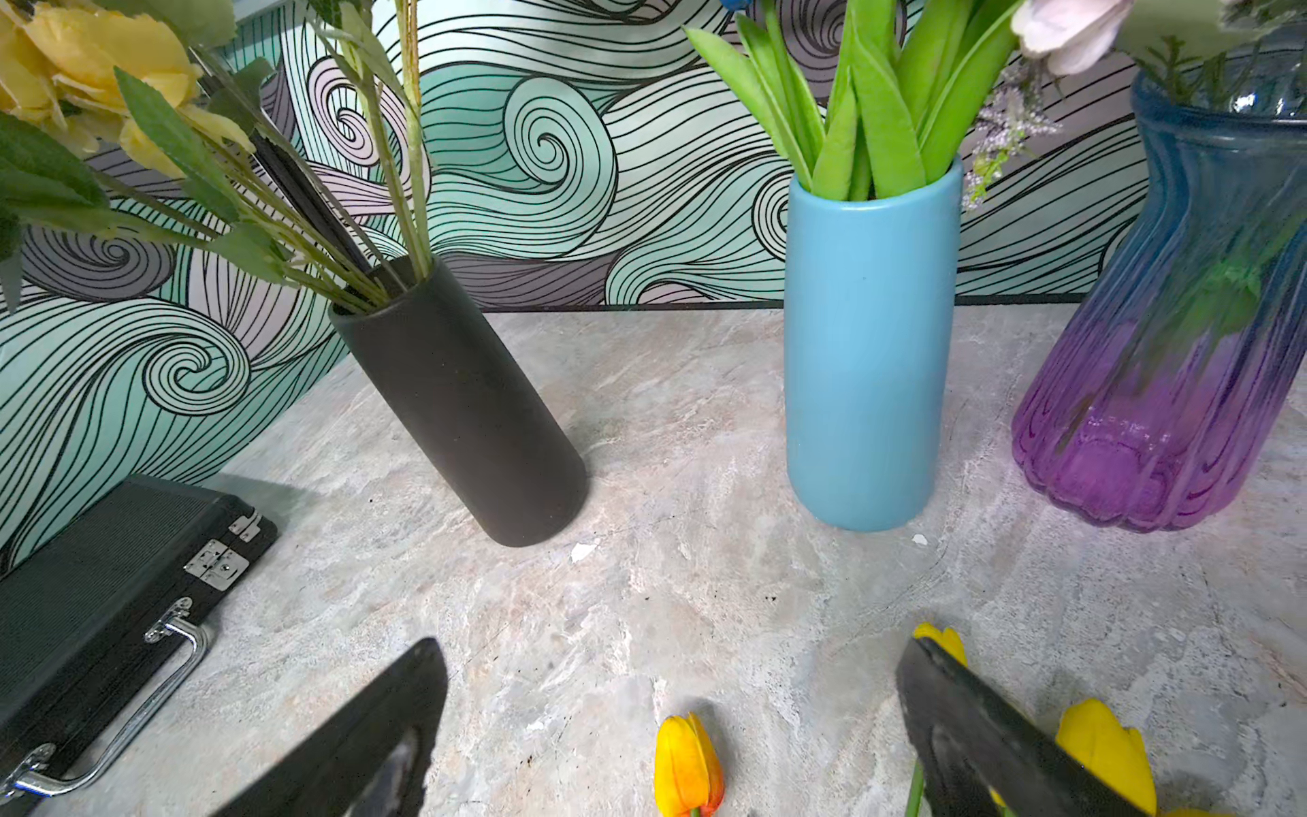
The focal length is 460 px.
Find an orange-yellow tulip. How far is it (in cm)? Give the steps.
Pixel: (685, 768)
Edge pixels: (654, 764), (720, 764)
Size in pixels = 720 - 654 = 66 px
True size ≈ 3.4 cm
Distance from the camera = focal length · true size / size in pixels = 460 · 3.4 / 66 = 23.7 cm
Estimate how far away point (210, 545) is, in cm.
41.4
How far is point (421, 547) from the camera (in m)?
0.418
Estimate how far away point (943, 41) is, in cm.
16.3
